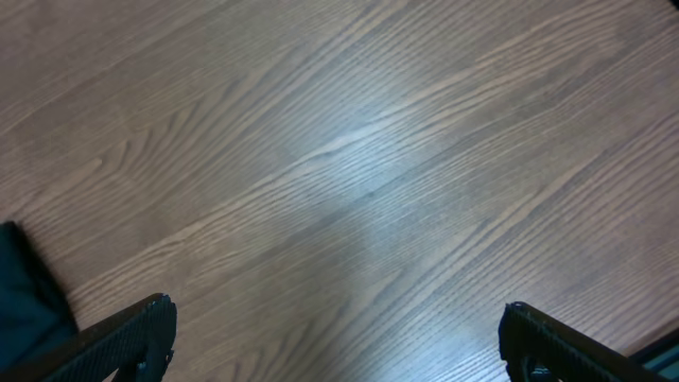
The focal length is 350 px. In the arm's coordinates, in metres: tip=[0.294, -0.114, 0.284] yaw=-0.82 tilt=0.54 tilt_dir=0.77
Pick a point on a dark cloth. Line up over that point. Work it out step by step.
Dark cloth: at (38, 325)
Spot straight below the gripper: (342, 242)
Gap right in the image ≈ -0.313 m
Gap up in the image ≈ -0.084 m
Image right, in the arm's axes = (cos(yaw), sin(yaw)) = (cos(-0.82), sin(-0.82)) = (0.682, -0.731)
Image up, in the arm's axes = (-sin(yaw), cos(yaw)) = (0.731, 0.682)
Move = gap right · image right + gap up · image up = -0.313 · (0.682, -0.731) + (-0.084) · (0.731, 0.682) = (-0.275, 0.172) m
New position = tip + move = (0.294, -0.114) + (-0.275, 0.172) = (0.019, 0.058) m
Distance to move = √((-0.275)² + 0.172²) = 0.324 m
Lined up already (within 0.02 m)? 0.324 ≥ 0.02, so no
